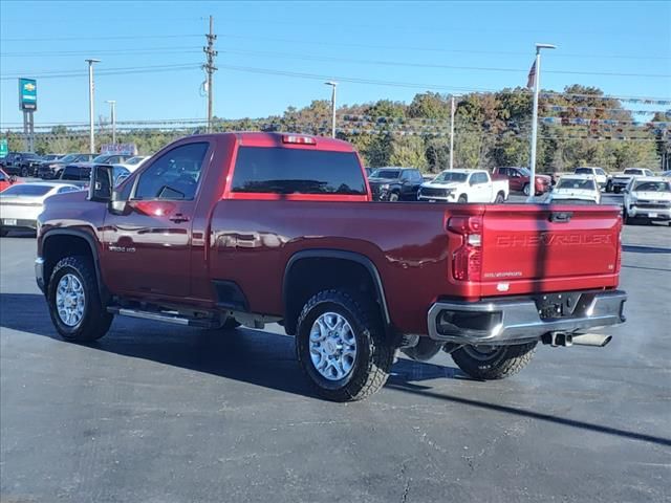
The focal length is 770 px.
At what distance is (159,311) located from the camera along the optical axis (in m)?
7.41

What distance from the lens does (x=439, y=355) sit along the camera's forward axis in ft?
25.7

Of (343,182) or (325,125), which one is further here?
(325,125)

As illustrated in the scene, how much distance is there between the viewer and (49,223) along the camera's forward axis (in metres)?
8.21

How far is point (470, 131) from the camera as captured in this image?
6744 cm

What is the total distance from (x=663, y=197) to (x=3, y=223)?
22.0 metres

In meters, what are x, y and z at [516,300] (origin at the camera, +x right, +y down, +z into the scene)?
(1.24, 0.33, 5.28)

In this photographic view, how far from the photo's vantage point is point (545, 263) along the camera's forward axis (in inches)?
216

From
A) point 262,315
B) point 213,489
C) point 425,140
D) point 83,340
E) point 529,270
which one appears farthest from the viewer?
point 425,140

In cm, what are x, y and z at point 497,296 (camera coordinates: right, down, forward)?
(110, 30, 526)

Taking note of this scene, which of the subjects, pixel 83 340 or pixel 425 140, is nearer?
pixel 83 340

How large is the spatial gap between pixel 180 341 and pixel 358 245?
135 inches

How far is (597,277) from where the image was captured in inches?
231

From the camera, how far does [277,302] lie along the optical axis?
6.30 m

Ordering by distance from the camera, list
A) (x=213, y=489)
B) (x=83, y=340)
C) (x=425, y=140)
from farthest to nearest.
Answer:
1. (x=425, y=140)
2. (x=83, y=340)
3. (x=213, y=489)

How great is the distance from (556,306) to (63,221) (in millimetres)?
5114

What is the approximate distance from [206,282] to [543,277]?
9.57ft

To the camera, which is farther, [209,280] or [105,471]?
[209,280]

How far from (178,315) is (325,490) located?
3.21 m

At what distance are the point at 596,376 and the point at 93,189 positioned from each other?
5.07 metres

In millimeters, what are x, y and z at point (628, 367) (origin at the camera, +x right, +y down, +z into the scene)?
(2790, 1103, 7352)

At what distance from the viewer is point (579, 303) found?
582 cm

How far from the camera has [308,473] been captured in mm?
4570
